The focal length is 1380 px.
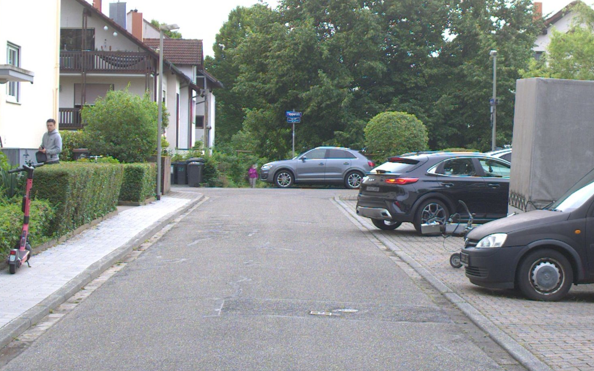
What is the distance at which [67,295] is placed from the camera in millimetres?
13804

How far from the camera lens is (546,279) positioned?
14.4 m

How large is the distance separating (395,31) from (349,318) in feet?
143

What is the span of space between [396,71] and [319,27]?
4.94 m

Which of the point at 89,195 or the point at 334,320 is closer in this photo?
the point at 334,320

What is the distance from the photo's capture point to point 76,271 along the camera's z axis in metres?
15.9

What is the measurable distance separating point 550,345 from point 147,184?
21.7 m

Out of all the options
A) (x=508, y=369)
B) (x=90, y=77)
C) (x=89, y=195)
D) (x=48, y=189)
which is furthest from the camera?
(x=90, y=77)

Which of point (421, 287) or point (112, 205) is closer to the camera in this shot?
point (421, 287)

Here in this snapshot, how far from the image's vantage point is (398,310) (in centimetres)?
1310

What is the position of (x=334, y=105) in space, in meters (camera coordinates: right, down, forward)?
(1.47, -3.11, 53.91)

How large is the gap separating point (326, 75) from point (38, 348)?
44338 millimetres

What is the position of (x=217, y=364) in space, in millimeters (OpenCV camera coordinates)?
(-548, 1223, 9482)

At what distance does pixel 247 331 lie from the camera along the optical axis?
11.2 meters

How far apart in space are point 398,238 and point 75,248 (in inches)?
267

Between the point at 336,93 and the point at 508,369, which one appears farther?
the point at 336,93

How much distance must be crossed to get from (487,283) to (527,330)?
333cm

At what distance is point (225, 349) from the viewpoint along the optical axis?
10.3m

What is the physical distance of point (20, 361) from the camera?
10215 millimetres

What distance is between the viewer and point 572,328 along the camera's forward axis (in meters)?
12.1

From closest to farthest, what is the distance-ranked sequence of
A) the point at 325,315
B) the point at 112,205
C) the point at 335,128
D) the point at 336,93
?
the point at 325,315 → the point at 112,205 → the point at 336,93 → the point at 335,128

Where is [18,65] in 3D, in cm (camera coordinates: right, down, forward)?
(-553, -237, 2730)

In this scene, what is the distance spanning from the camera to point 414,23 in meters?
55.7
